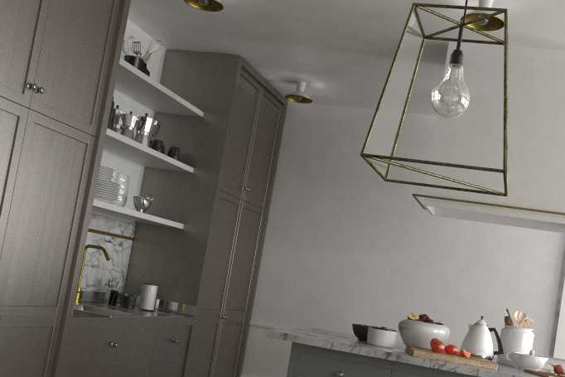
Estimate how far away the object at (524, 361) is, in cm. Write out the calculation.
Endpoints: (506, 356), (548, 358)
Actual span ≈ 21.4 cm
Span in pixels = √((548 − 506)² + (358 − 356)²) = 42 px
Focal length ≈ 730 px
Depth = focal length × actual span ÷ span in pixels = 730 × 21.4 ÷ 42 = 372.0 cm
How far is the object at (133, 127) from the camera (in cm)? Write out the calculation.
Endpoints: (131, 111), (131, 138)
Actual span ≈ 15.0 cm
Span in pixels = 138 − 111 = 27 px
Depth = focal length × actual span ÷ span in pixels = 730 × 15.0 ÷ 27 = 405.6 cm
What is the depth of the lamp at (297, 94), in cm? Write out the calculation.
Endpoints: (285, 98), (310, 98)
Actual span ≈ 17.4 cm
Span in pixels = 310 − 285 = 25 px
Depth = focal length × actual span ÷ span in pixels = 730 × 17.4 ÷ 25 = 508.1 cm
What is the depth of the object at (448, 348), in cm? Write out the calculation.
Endpoints: (430, 342), (469, 357)
Actual span ≈ 20.3 cm
Span in pixels = √((469 − 430)² + (357 − 342)²) = 42 px
Depth = focal length × actual span ÷ span in pixels = 730 × 20.3 ÷ 42 = 352.8 cm
